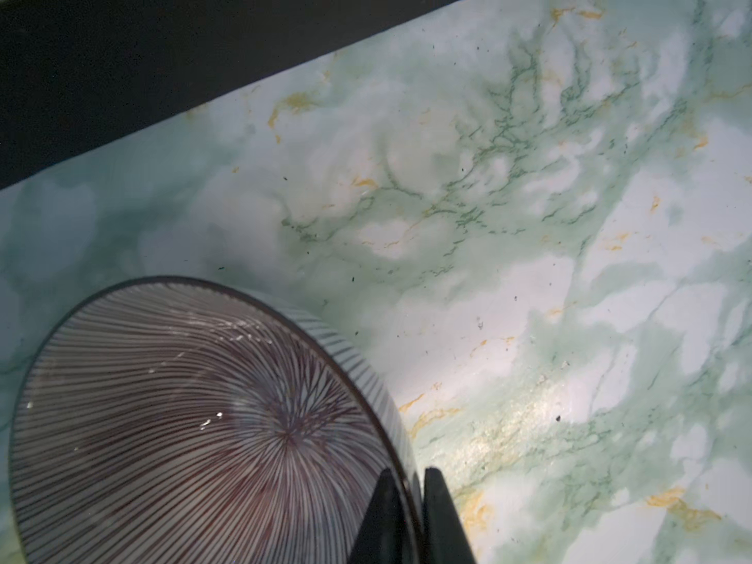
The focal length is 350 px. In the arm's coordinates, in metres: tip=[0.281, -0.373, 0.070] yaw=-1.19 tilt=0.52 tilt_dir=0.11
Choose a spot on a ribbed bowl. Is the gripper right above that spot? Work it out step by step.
Ribbed bowl: at (193, 429)
Where the gripper would land: (404, 487)
Error right in the image ≈ -0.074 m
Error up in the image ≈ 0.004 m
Image right, in the arm's axes = (cos(yaw), sin(yaw)) = (cos(-1.19), sin(-1.19)) = (0.372, -0.928)
Image up, in the arm's axes = (-sin(yaw), cos(yaw)) = (0.928, 0.372)
Move = error right × image right + error up × image up = -0.074 × (0.372, -0.928) + 0.004 × (0.928, 0.372) = (-0.024, 0.070) m
Goal = tip + move = (0.281, -0.373) + (-0.024, 0.070) = (0.257, -0.303) m
Distance to move = √((-0.024)² + 0.070²) = 0.074 m
Lined up (within 0.02 m)? 0.074 ≥ 0.02, so no
